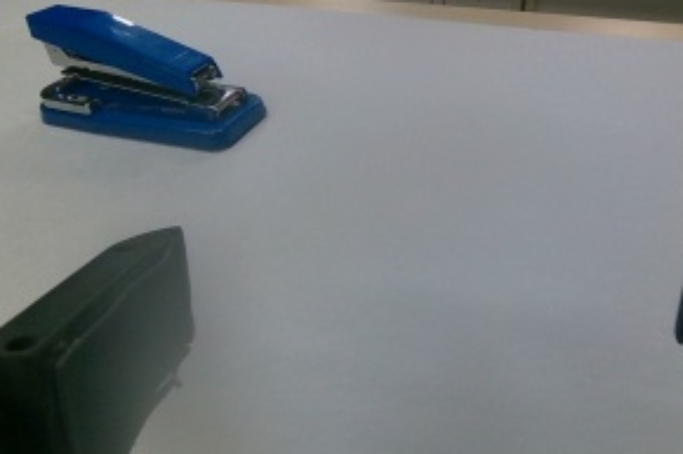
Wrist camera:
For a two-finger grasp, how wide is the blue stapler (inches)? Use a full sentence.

The true width of the blue stapler is 2.2 inches.

